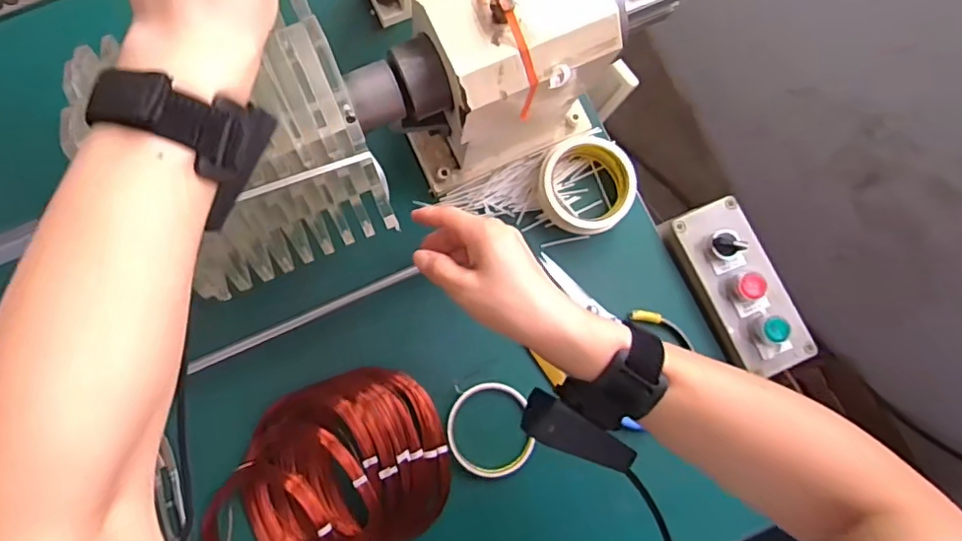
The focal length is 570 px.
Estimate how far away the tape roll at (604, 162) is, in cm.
58.6
